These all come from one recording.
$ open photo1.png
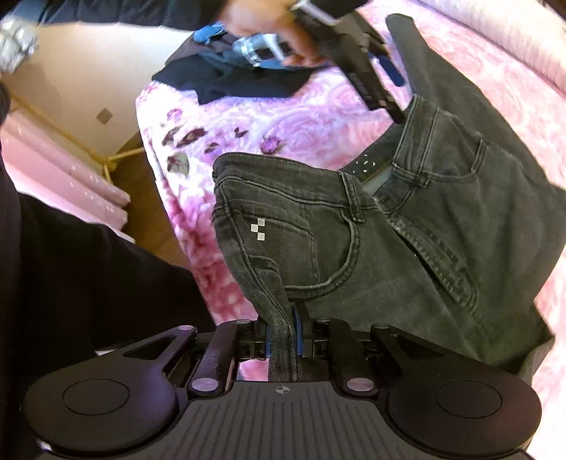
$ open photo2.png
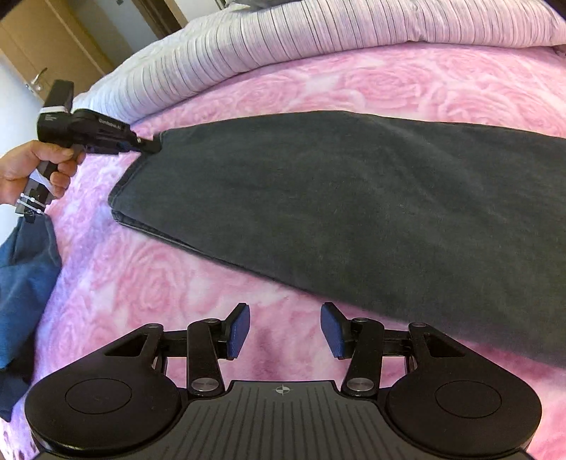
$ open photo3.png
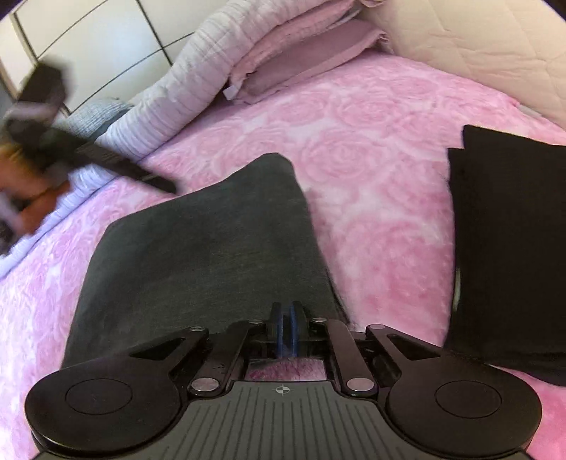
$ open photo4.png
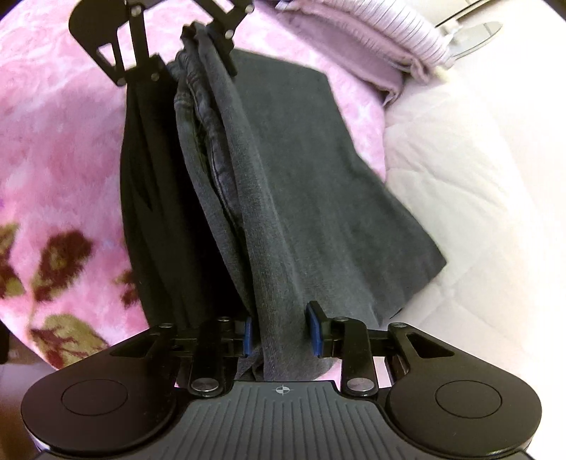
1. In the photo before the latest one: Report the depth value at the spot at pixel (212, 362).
About 64 mm.
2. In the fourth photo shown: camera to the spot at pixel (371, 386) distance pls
About 51 mm.
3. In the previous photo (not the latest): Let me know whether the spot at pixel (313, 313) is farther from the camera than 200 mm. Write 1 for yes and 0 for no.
0
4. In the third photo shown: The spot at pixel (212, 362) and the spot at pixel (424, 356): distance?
About 80 mm.
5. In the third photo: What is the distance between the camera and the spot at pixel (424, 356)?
About 63 mm.
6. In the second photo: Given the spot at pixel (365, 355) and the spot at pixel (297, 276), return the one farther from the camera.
The spot at pixel (297, 276).
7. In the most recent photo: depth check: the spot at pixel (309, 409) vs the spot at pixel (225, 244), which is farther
The spot at pixel (225, 244).
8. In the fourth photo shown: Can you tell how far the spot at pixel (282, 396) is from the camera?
About 51 mm.
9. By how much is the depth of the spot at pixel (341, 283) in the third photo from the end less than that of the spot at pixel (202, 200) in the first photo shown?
179 mm.
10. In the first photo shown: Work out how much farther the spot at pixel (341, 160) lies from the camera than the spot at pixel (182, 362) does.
About 242 mm.
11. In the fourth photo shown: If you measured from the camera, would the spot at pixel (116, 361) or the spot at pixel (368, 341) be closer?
The spot at pixel (116, 361).
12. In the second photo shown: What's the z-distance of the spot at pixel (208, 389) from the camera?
About 54 mm.
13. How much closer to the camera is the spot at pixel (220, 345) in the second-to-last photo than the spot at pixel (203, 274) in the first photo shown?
214 mm.
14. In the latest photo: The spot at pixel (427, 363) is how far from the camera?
About 54 mm.
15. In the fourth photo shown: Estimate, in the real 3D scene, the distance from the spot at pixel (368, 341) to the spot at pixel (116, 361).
About 93 mm.
